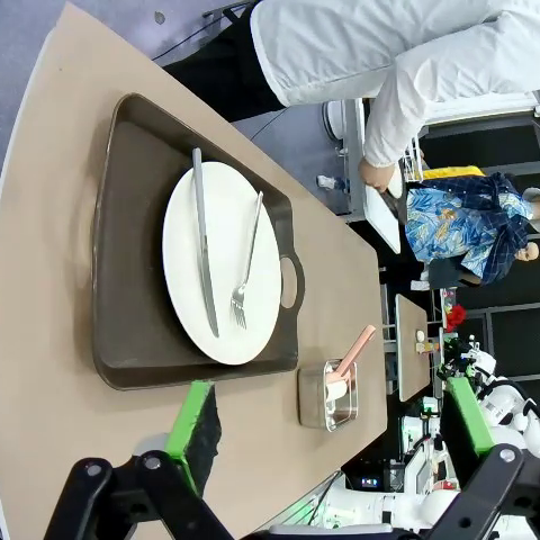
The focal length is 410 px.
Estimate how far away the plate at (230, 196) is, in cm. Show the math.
Actual size ≈ 24.9 cm
Opposite edges: (205, 163), (238, 363)
Apparent size = √((238 - 205)² + (363 - 163)²) = 203 px
Depth = focal length · actual size / apparent size = 410 · 24.9 / 203 = 50.3 cm
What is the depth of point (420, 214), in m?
2.050
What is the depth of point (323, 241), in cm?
88.6
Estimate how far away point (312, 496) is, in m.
1.006
